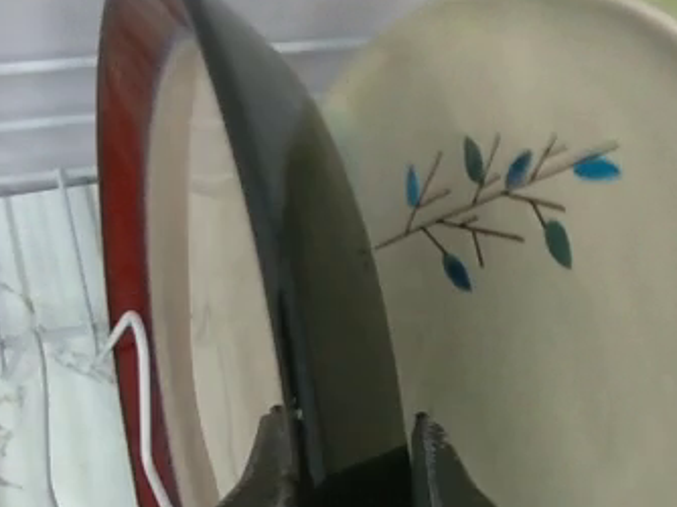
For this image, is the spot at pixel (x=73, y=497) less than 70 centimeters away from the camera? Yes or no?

yes

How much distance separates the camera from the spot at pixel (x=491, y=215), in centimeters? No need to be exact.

22 centimeters

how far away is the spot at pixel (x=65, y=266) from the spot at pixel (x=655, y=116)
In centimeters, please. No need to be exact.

22 centimeters

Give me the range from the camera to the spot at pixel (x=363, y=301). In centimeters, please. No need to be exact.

13 centimeters

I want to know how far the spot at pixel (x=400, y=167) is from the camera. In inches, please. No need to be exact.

10 inches

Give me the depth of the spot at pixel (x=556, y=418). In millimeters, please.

199 millimeters

